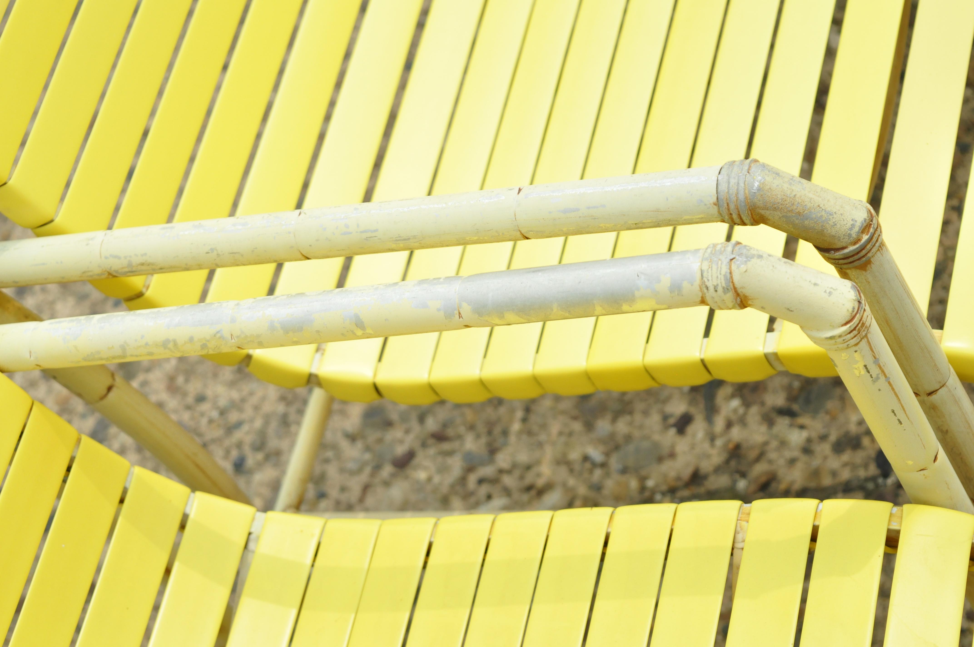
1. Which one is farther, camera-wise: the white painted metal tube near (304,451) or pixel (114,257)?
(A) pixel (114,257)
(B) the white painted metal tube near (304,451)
(B)
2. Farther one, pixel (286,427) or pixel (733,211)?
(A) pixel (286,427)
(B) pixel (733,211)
(A)
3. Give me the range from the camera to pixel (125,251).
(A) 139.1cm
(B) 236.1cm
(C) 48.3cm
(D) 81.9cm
(D)
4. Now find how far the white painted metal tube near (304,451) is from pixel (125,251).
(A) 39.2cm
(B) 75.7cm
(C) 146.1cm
(A)
